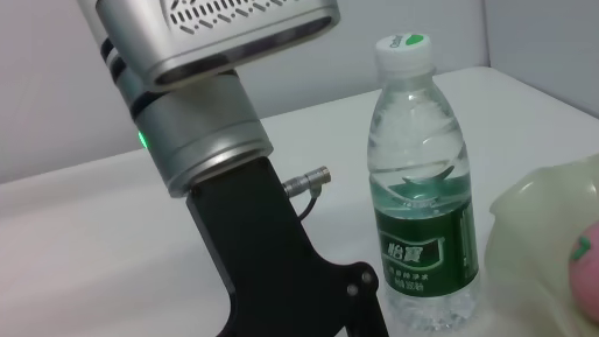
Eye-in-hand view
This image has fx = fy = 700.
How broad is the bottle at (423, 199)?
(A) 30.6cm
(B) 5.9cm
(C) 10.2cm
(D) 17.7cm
B
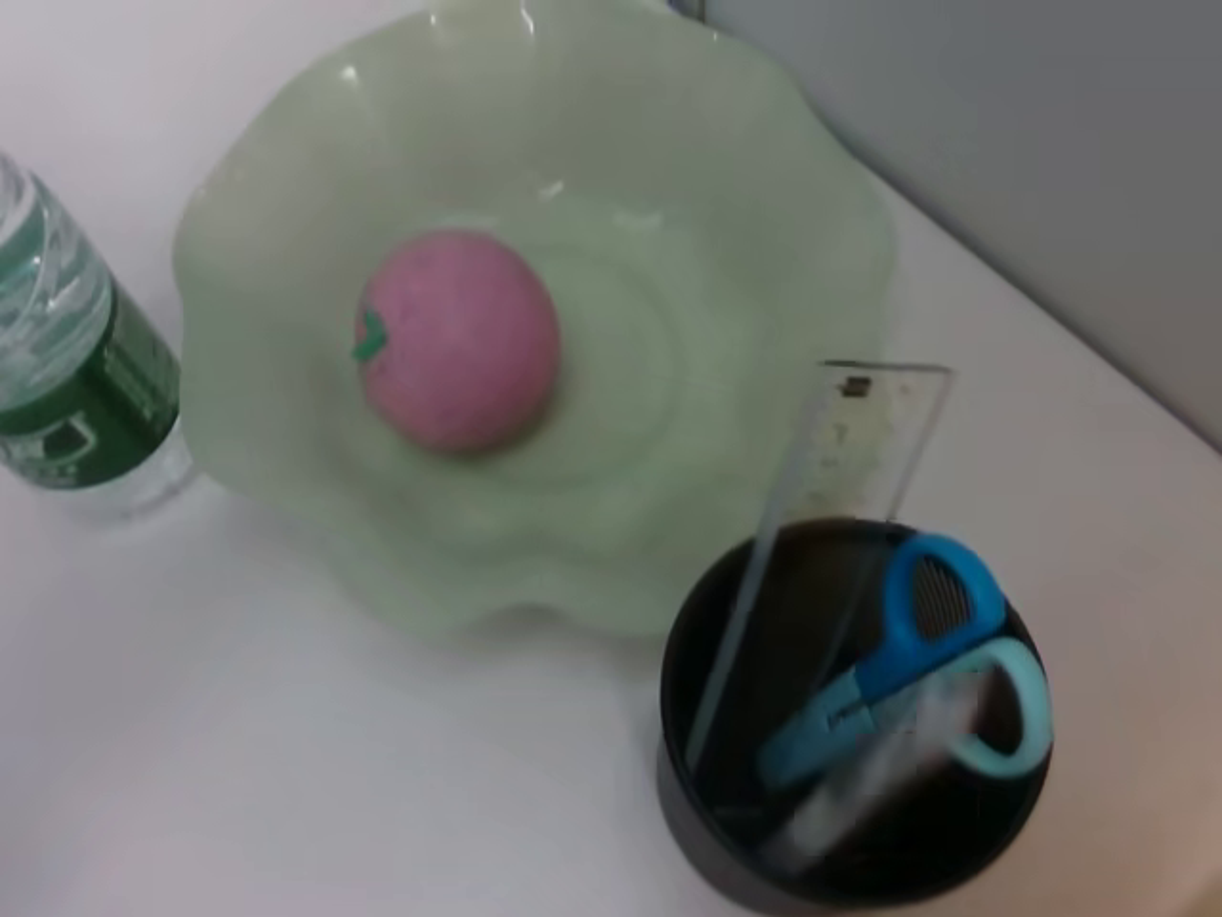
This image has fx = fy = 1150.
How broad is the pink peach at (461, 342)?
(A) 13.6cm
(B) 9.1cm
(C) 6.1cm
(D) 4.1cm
C
